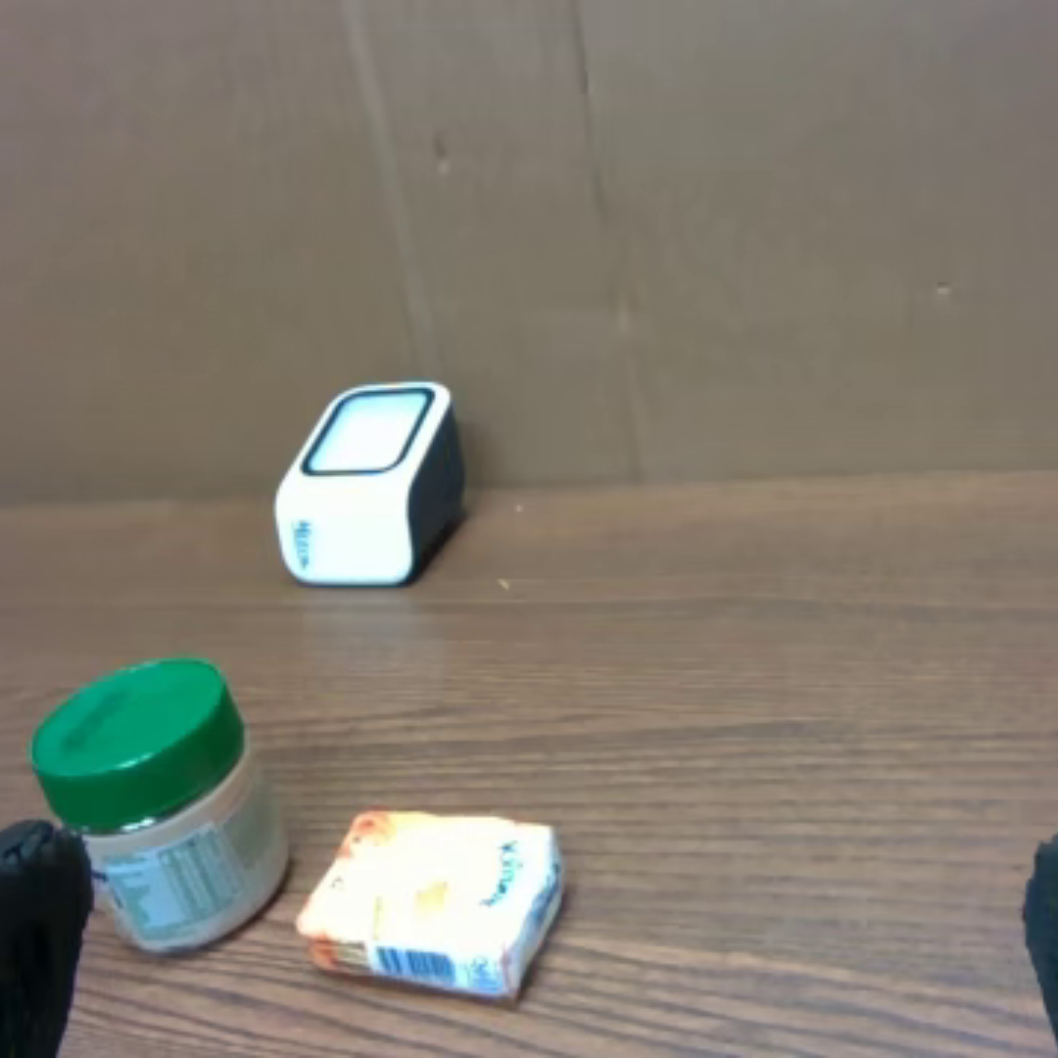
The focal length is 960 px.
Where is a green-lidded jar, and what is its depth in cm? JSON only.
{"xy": [145, 762], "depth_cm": 30.4}
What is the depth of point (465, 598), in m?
0.55
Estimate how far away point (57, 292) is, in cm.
74.6
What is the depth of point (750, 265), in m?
0.58
